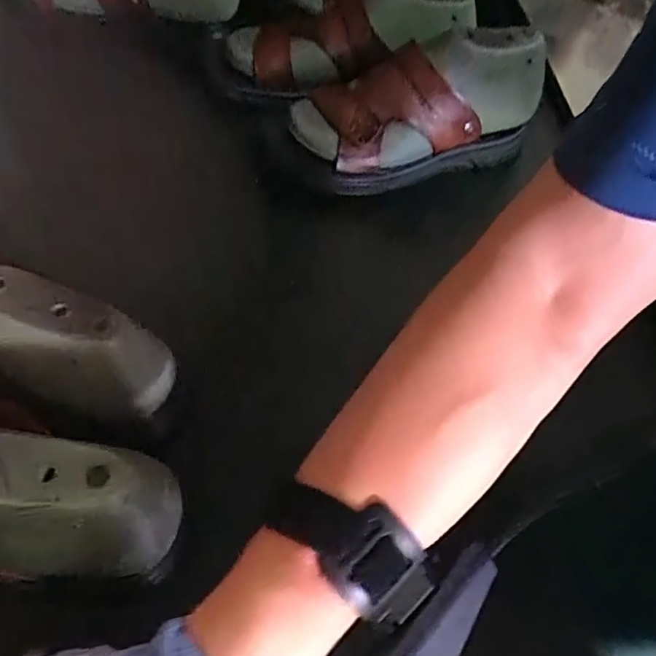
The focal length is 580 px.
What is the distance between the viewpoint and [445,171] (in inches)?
24.83

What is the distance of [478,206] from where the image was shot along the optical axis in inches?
26.89

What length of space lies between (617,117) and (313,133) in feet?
1.194

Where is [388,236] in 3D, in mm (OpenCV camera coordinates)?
(70, -105, 666)

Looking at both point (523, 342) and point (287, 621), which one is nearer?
point (287, 621)

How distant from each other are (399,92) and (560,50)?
406 mm

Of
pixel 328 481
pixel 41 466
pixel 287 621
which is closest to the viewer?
pixel 287 621

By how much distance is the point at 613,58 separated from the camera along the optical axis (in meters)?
0.849

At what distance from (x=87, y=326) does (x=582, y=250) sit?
0.883ft

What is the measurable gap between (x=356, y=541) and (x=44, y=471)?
0.566 ft

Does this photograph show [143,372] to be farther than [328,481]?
Yes

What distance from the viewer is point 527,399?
256 millimetres

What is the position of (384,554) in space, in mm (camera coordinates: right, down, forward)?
(22, 87, 223)

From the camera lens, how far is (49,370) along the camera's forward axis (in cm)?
36.2

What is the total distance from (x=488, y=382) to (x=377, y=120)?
1.312 ft

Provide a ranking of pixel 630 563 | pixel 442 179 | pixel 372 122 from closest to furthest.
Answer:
1. pixel 630 563
2. pixel 372 122
3. pixel 442 179

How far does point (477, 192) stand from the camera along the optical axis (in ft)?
2.200

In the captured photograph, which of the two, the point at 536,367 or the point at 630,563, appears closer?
the point at 536,367

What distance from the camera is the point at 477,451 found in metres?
0.252

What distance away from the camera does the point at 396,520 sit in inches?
9.00

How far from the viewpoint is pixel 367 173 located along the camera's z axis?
591 mm

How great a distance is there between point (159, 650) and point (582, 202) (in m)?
0.245

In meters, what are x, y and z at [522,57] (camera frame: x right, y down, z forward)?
(0.194, -0.270, 0.580)
